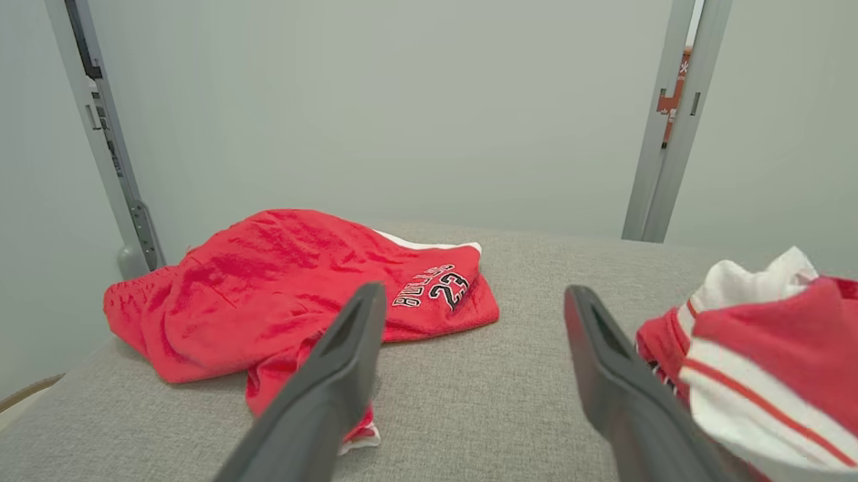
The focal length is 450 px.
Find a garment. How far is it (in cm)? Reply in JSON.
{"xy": [226, 313], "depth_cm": 29.9}
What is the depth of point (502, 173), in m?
0.774
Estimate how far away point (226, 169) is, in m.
0.840
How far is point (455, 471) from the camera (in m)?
0.233
